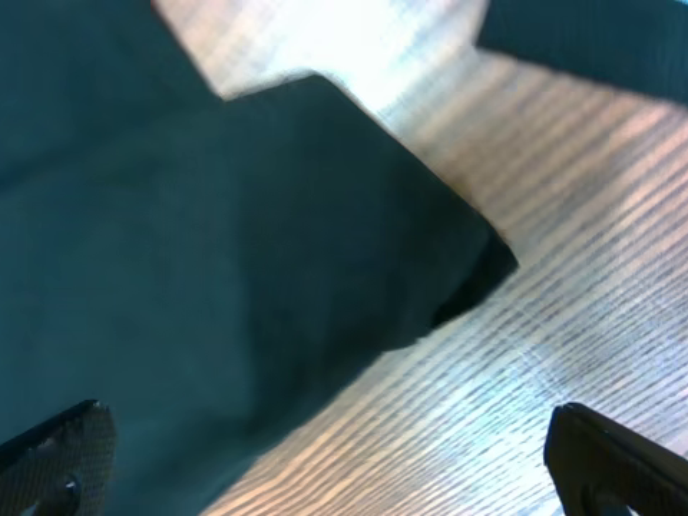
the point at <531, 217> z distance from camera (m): 0.154
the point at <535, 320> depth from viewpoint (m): 0.163
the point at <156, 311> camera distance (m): 0.187
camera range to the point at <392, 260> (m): 0.165
